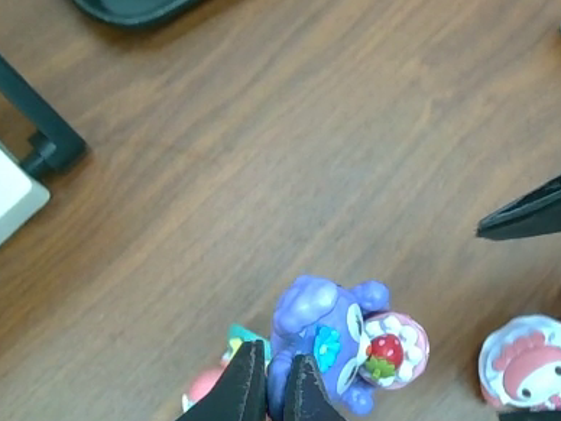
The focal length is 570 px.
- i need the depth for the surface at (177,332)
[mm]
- 309 millimetres
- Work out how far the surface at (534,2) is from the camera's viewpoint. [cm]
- 35.8 centimetres
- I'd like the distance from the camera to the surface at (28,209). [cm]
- 31.1 centimetres
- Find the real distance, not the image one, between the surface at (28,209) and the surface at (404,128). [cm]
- 21.6 centimetres
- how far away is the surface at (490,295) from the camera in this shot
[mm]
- 314 millimetres
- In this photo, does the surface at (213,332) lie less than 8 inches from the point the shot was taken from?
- no
